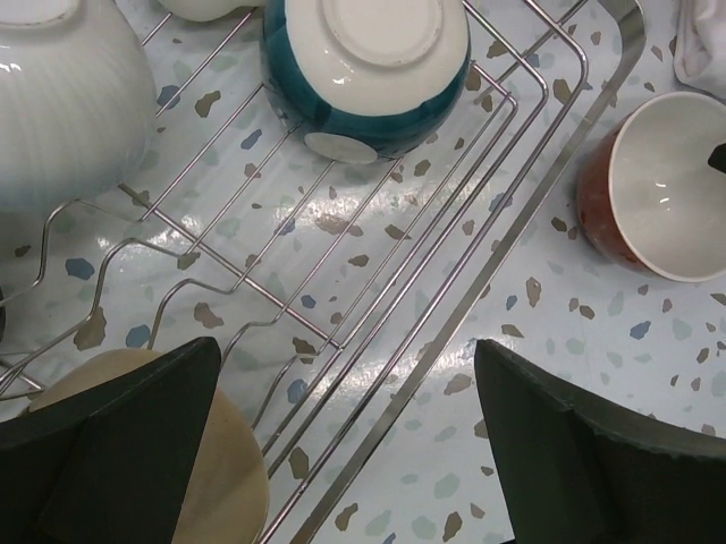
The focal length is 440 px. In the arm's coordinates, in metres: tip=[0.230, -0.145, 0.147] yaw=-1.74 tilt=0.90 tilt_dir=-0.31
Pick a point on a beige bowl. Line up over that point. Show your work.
Beige bowl: pixel (225, 504)
Going straight down, the gripper lands at: (314, 323)
Offset right in the picture ≈ -0.043 m
Offset up in the picture ≈ -0.065 m
Picture right, in the arm's axes = (cos(yaw), sin(yaw)) = (cos(-1.74), sin(-1.74)) = (-0.168, -0.986)
Picture up, in the arm's axes = (-sin(yaw), cos(yaw)) = (0.986, -0.168)
Move = offset right × picture right + offset up × picture up = -0.043 × (-0.168, -0.986) + (-0.065) × (0.986, -0.168) = (-0.057, 0.053) m
Goal = tip + move = (0.230, -0.145) + (-0.057, 0.053) = (0.173, -0.092) m
Distance to move = √((-0.057)² + 0.053²) = 0.078 m
Already lined up (within 0.02 m)? 0.078 ≥ 0.02, so no
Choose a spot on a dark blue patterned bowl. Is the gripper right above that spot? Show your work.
Dark blue patterned bowl: pixel (366, 76)
Going straight down, the gripper lands at: (314, 323)
Offset right in the picture ≈ 0.015 m
Offset up in the picture ≈ 0.118 m
Picture right, in the arm's axes = (cos(yaw), sin(yaw)) = (cos(-1.74), sin(-1.74)) = (-0.168, -0.986)
Picture up, in the arm's axes = (-sin(yaw), cos(yaw)) = (0.986, -0.168)
Move = offset right × picture right + offset up × picture up = 0.015 × (-0.168, -0.986) + 0.118 × (0.986, -0.168) = (0.114, -0.035) m
Goal = tip + move = (0.230, -0.145) + (0.114, -0.035) = (0.344, -0.180) m
Distance to move = √(0.114² + (-0.035)²) = 0.119 m
Lined up (within 0.02 m)? 0.119 ≥ 0.02, so no
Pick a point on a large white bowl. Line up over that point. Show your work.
Large white bowl: pixel (76, 79)
Going straight down, the gripper lands at: (314, 323)
Offset right in the picture ≈ -0.098 m
Offset up in the picture ≈ 0.097 m
Picture right, in the arm's axes = (cos(yaw), sin(yaw)) = (cos(-1.74), sin(-1.74)) = (-0.168, -0.986)
Picture up, in the arm's axes = (-sin(yaw), cos(yaw)) = (0.986, -0.168)
Move = offset right × picture right + offset up × picture up = -0.098 × (-0.168, -0.986) + 0.097 × (0.986, -0.168) = (0.112, 0.080) m
Goal = tip + move = (0.230, -0.145) + (0.112, 0.080) = (0.342, -0.065) m
Distance to move = √(0.112² + 0.080²) = 0.138 m
Already lined up (within 0.02 m)? 0.138 ≥ 0.02, so no
